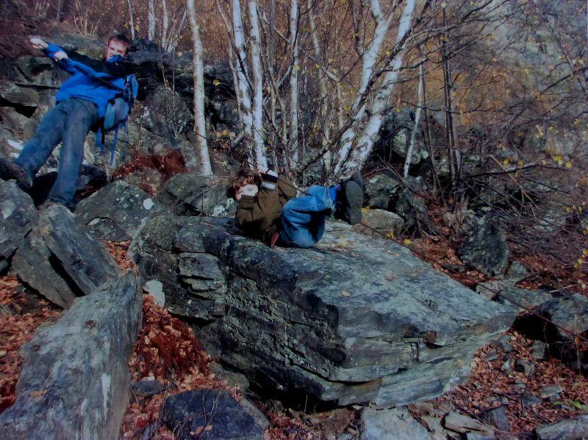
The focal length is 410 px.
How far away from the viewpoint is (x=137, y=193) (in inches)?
261

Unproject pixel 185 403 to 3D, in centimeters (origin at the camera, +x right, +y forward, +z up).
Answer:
(-103, 386, -173)

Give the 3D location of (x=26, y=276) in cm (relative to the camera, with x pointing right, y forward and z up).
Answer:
(-268, 409, -56)

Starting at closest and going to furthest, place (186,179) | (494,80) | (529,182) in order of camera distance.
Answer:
(186,179)
(529,182)
(494,80)

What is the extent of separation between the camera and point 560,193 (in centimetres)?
961

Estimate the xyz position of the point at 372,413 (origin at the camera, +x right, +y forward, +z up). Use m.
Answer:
(0.84, 4.38, -2.07)

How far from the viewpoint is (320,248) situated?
5.00 m

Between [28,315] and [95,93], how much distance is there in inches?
118

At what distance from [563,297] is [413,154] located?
6.47m

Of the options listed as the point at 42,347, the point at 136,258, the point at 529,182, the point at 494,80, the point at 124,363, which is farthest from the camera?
the point at 494,80

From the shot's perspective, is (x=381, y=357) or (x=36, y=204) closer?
(x=381, y=357)

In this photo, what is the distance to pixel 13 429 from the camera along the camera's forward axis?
2.26 meters

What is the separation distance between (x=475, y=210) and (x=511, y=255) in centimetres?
210

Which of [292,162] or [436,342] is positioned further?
[292,162]

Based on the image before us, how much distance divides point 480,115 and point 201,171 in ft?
27.9

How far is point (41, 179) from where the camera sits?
593 cm

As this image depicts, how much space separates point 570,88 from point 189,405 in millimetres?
12831

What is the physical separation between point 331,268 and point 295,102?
15.4 feet

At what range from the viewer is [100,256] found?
4.56 m

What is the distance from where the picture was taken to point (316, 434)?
165 inches

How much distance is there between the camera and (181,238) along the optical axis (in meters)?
5.05

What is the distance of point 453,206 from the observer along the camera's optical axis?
10.7 m

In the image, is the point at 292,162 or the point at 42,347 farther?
the point at 292,162
